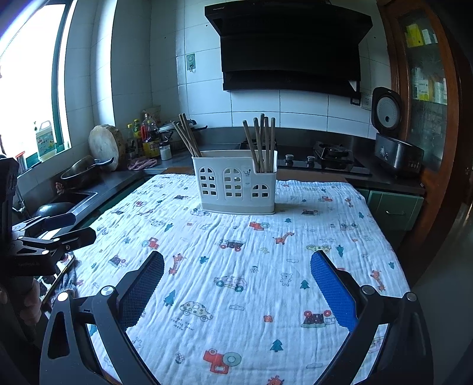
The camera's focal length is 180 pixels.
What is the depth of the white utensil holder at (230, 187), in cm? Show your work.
Physical size ≈ 18.5 cm
Edge pixels: (196, 180), (275, 183)
Size in the image = sqrt((275 - 196)^2 + (183 - 180)^2) = 79 px
Depth = focal length * physical size / size in the image = 180 * 18.5 / 79 = 42.2 cm
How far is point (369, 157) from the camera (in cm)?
94.8
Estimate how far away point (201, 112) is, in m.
1.191
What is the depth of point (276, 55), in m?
0.808
